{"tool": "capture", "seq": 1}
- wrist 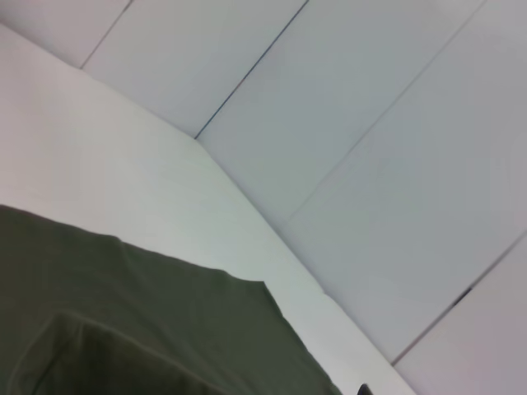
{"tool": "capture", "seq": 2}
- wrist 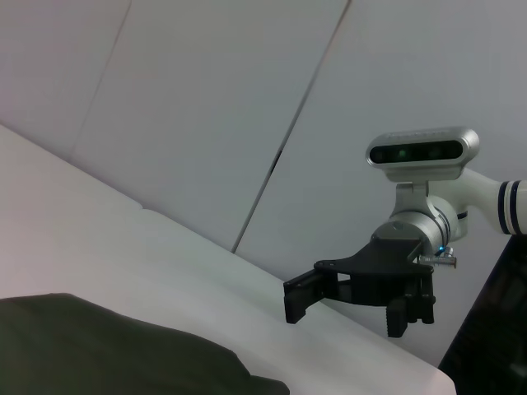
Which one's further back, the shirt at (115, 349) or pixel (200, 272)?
Pixel (200, 272).
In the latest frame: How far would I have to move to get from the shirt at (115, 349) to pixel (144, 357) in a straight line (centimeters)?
2.6 centimeters.
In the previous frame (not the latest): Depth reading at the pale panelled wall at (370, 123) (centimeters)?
111.2 centimeters.
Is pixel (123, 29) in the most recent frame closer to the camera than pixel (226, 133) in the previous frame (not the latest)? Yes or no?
Yes.
